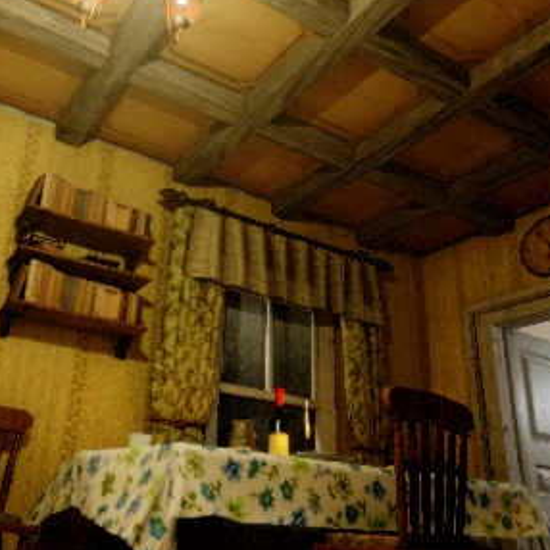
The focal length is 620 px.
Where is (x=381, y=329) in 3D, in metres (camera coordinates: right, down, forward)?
(0.78, 0.41, 4.78)

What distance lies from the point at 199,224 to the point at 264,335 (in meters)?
0.95

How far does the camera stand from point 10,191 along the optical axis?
136 inches

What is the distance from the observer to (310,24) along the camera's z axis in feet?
9.60

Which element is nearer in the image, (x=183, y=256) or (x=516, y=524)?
(x=516, y=524)

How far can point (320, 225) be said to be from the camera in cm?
495

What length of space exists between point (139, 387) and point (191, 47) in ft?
6.36

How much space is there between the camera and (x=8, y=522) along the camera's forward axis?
8.09 ft

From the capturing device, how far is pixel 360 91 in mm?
3555

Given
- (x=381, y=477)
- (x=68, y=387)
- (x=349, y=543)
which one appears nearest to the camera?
(x=349, y=543)

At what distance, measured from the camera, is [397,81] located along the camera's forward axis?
11.4 feet

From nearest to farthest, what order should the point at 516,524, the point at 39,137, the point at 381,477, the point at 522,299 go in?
the point at 381,477 < the point at 516,524 < the point at 39,137 < the point at 522,299

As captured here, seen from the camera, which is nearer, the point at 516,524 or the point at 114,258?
the point at 516,524

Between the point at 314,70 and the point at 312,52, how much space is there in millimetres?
114

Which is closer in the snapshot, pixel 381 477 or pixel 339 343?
pixel 381 477

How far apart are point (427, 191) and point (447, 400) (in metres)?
2.24

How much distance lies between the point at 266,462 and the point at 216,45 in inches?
83.2

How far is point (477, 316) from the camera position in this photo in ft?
16.3

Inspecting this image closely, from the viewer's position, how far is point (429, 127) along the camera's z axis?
3.67m

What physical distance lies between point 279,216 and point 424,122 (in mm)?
1405

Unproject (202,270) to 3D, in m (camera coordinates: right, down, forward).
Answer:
(-0.47, -0.03, 3.85)

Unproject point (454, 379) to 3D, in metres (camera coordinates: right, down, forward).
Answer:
(1.38, 0.82, 5.00)

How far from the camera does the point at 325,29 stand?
2964 mm
